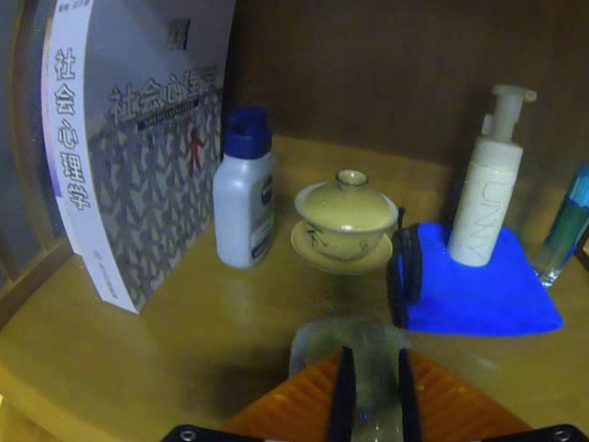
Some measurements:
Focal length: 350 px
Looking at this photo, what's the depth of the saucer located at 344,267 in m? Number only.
0.27
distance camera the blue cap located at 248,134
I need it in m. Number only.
0.22
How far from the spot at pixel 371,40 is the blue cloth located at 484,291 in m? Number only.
0.27
